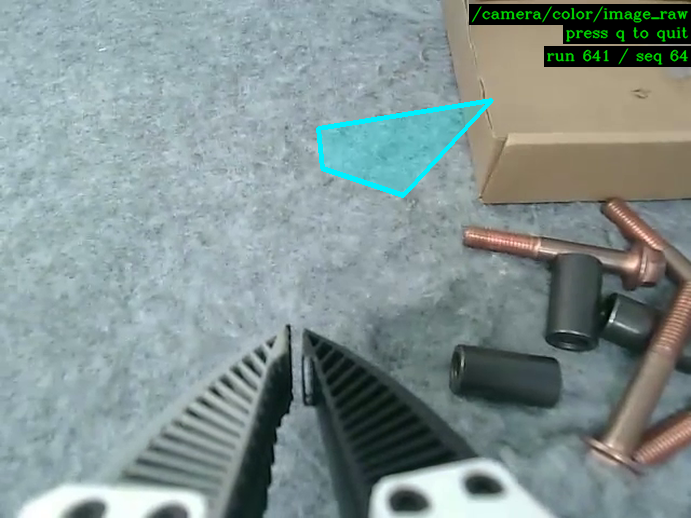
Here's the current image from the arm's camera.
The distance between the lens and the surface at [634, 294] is 18.5 centimeters.
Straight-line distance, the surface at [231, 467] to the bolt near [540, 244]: 14.5 centimeters.
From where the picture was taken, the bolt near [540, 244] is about 18.4 centimeters away.
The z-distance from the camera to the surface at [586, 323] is 16.6 centimeters.
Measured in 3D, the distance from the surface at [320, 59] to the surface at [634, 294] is 17.0 centimeters.
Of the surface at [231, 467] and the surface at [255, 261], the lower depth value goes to the surface at [231, 467].
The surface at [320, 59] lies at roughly 23.6 centimeters from the camera.
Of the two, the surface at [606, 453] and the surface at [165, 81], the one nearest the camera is the surface at [606, 453].
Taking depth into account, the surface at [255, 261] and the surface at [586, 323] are 12.0 centimeters apart.
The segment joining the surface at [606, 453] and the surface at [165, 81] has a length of 23.2 centimeters.
